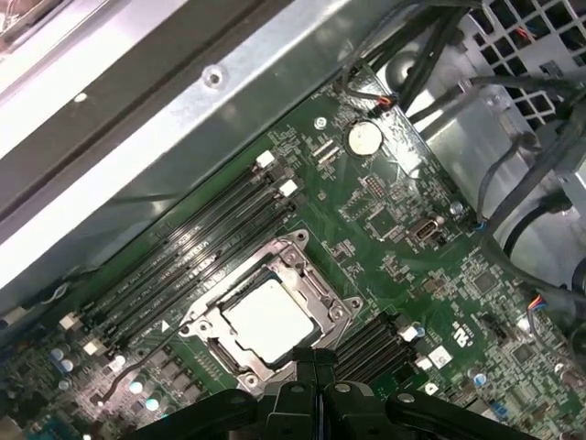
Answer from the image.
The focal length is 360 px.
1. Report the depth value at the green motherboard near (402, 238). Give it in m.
I'd say 0.233m.
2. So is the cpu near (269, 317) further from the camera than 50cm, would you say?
No
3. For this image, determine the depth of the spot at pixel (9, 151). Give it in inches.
The camera is 2.8in from the spot at pixel (9, 151).
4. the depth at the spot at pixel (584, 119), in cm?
15.6cm.
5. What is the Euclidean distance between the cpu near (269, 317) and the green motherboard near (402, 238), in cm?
Looks like 9.8cm.
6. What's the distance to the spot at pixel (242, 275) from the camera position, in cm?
Roughly 22.7cm from the viewpoint.
